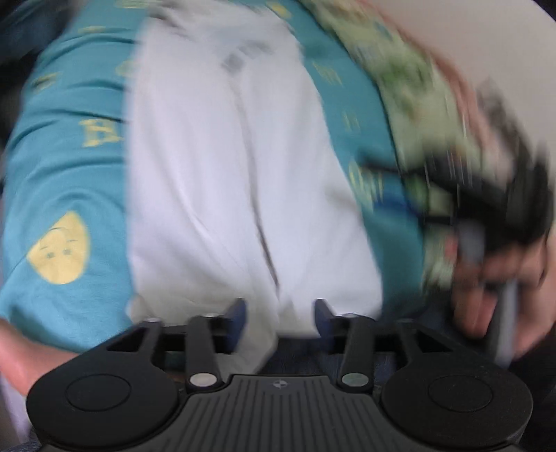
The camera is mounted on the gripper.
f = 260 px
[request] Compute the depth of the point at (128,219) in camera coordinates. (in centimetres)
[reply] roughly 20.4 centimetres
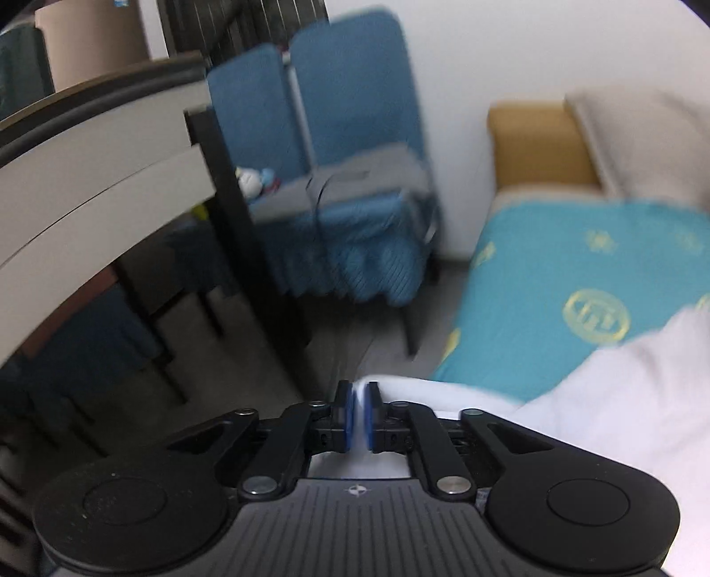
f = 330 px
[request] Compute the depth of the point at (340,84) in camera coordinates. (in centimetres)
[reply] roughly 81.8 centimetres
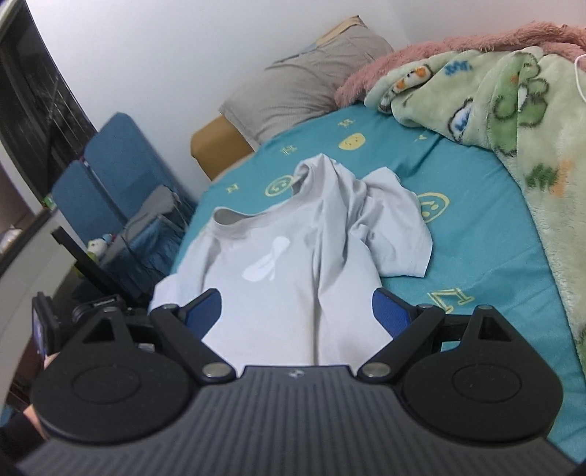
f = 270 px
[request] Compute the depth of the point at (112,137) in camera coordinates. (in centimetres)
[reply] roughly 106.8 centimetres
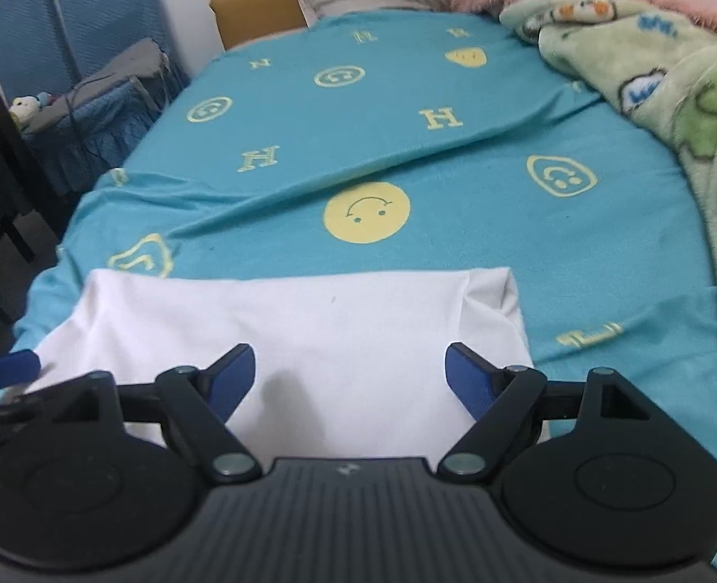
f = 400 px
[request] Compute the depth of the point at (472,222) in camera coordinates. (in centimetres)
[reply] roughly 28.8 centimetres
